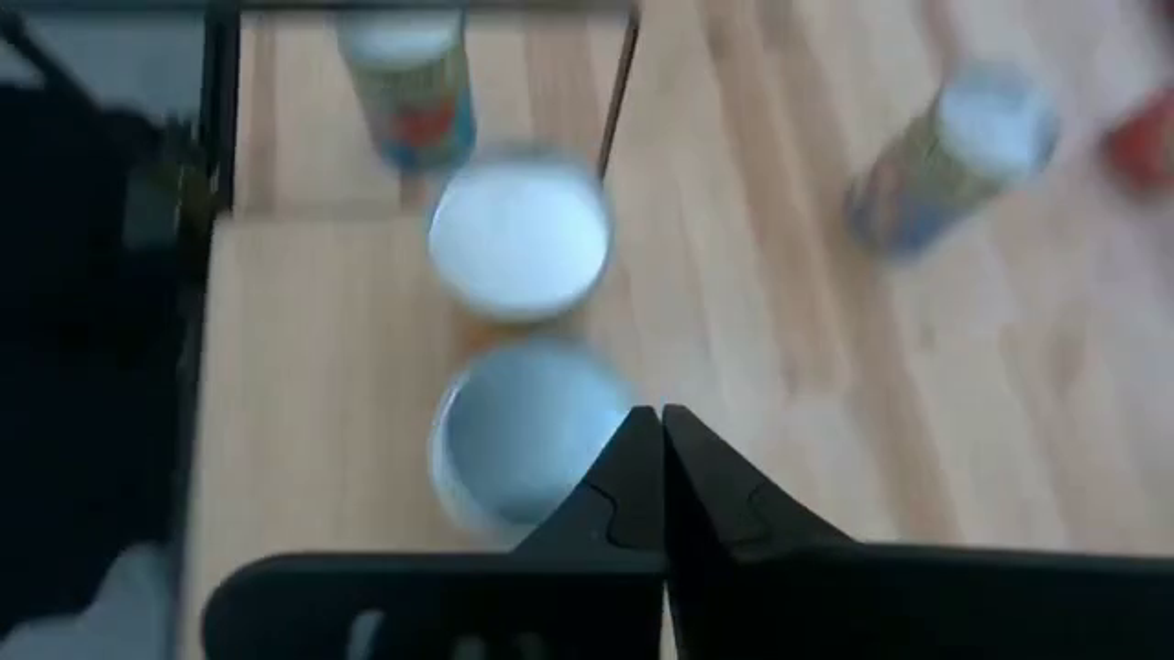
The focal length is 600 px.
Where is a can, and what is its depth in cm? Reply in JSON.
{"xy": [976, 145], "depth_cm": 32.7}
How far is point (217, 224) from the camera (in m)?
0.326
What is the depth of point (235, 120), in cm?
38.5
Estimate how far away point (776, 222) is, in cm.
40.8
